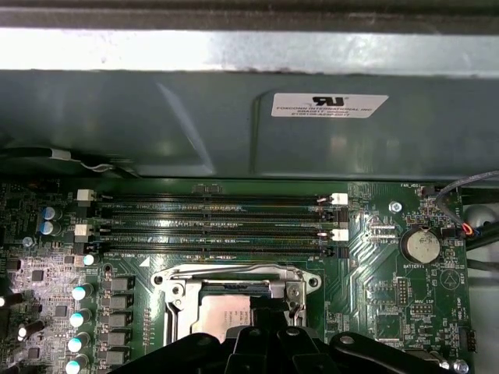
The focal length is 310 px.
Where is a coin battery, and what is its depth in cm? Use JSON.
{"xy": [421, 245], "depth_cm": 18.5}
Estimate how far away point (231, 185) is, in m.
0.19
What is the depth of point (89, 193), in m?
0.18
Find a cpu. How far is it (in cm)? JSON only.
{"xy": [222, 318], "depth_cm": 17.8}
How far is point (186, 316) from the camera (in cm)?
17.9
